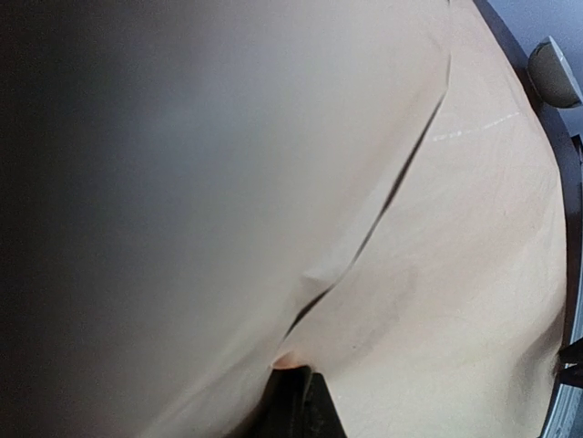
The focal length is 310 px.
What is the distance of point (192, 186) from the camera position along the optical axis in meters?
0.100

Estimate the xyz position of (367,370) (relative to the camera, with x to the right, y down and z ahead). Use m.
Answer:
(0.028, 0.057, 0.113)

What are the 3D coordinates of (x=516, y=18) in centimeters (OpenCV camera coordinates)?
(40.2, -38.8, 37.7)

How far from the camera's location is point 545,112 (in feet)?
1.094

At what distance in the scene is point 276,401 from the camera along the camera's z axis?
7.4 cm

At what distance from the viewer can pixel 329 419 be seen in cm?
6.5

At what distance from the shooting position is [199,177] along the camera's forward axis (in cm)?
10.1

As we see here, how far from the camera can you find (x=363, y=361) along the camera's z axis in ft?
0.368

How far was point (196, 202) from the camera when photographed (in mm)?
99

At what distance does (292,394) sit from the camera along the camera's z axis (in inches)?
3.02

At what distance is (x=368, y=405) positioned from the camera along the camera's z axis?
0.365 ft

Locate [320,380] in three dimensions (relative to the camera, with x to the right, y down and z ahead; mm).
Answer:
(6, 46, 85)
